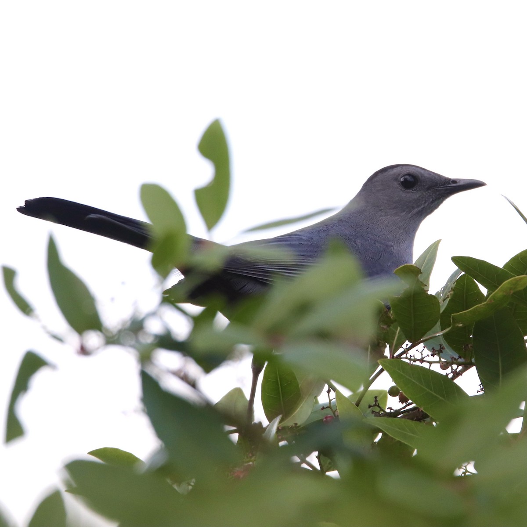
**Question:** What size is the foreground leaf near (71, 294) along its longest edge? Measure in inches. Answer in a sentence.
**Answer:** It's about 1.7 inches long.

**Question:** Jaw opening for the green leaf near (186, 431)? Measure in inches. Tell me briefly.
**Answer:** Something like 1.0 inches.

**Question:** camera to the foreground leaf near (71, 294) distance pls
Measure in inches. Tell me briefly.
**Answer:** 16.3 inches.

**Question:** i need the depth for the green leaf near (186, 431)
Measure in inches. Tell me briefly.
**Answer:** Estimated at 15.7 inches.

